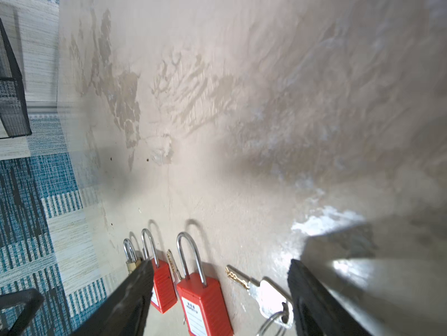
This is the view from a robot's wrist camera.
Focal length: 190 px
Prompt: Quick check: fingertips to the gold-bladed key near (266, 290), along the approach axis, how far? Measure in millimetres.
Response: 12

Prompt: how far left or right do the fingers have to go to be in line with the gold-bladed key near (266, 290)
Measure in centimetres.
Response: right 3.0

